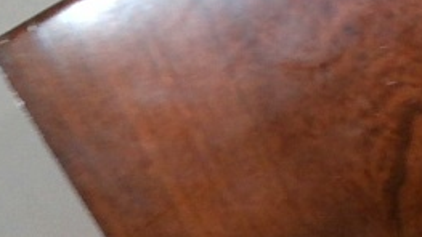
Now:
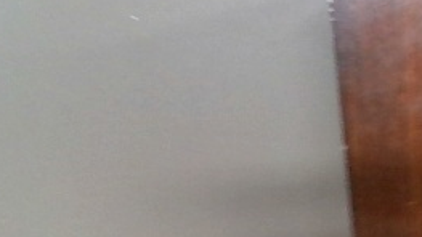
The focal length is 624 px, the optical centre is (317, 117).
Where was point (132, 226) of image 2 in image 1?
out of view
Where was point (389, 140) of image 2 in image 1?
[161, 225]
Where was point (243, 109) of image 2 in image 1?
hidden
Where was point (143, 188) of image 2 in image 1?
out of view
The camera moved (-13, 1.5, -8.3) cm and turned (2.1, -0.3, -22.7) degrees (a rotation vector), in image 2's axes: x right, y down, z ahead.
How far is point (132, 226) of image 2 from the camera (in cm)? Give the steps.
In image 1: out of view, so can't triangulate
Estimated depth ≈ 61.9 cm
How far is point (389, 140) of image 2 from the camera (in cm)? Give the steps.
In image 1: (161, 225)
Lens distortion: small
Corrected for the turn = (161, 225) rotated by (-2.1, 0.3, 22.7) degrees = (129, 180)
Parallax in x = 129 - 389 = -260 px
Pixels from centre = 129 - 317 = -188 px
Depth = (focal length · move right - pixels from centre · move ahead) / parallax = (624 · (-13) - (-188) · (-8.3)) / (-260) = (-8112 - 1560.4) / (-260) = -9672.4 / (-260) = 37.2 cm
